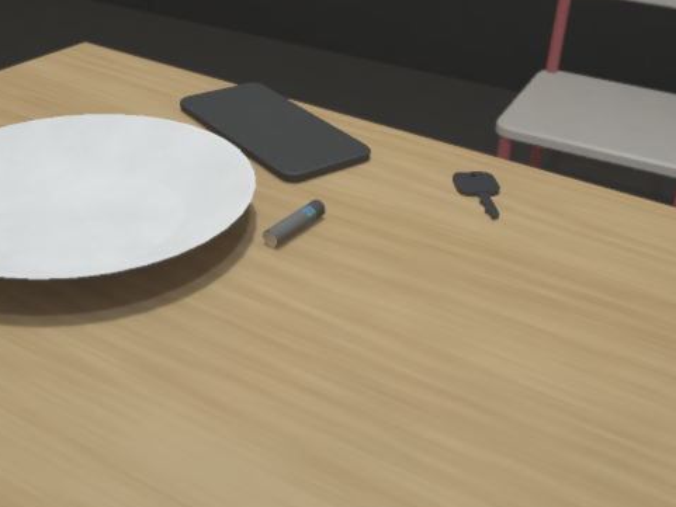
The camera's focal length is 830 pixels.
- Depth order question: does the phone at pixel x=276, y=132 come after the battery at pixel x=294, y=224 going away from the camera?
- yes
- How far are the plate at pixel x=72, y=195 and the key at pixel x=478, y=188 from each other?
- 240 mm
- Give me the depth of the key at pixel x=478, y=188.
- 506 mm
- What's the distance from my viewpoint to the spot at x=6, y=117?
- 573 mm
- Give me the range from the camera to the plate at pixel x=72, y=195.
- 477 mm
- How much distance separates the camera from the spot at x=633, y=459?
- 325 mm
